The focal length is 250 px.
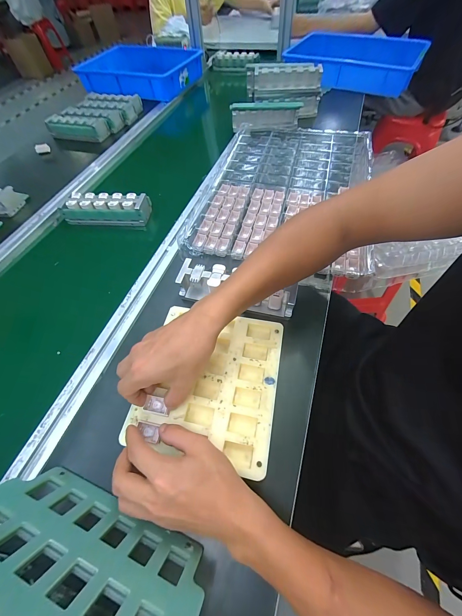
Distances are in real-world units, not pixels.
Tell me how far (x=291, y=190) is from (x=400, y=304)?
105.7cm

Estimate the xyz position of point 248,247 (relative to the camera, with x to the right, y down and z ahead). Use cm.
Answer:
(3.3, -11.7, 47.3)

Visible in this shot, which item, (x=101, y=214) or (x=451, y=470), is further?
(x=101, y=214)

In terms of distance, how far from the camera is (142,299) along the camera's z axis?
433 mm

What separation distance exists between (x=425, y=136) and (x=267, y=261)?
5.362 ft

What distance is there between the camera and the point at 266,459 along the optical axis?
0.914ft

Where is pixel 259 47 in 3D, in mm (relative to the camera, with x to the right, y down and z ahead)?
(137, -1234, 1161)

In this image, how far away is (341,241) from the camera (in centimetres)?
29.8

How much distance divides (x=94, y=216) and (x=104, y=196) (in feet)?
0.176

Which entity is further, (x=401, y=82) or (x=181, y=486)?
(x=401, y=82)

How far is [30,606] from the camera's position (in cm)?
17.0

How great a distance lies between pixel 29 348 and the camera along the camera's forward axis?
21.87 inches

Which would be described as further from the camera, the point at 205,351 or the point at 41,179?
the point at 41,179

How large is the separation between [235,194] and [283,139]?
27.3 centimetres

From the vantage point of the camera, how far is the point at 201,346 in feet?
0.840

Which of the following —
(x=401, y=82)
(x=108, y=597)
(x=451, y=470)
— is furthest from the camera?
(x=401, y=82)

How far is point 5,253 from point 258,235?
1.819 feet

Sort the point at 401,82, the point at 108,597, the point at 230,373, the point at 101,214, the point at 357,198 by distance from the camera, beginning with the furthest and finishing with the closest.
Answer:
the point at 401,82, the point at 101,214, the point at 230,373, the point at 357,198, the point at 108,597

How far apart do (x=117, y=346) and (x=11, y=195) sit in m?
0.528

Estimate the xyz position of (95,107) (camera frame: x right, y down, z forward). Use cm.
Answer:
(-45.1, -66.7, 81.6)

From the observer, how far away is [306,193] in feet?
1.832

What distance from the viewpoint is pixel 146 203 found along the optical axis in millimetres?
549

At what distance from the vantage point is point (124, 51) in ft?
3.361
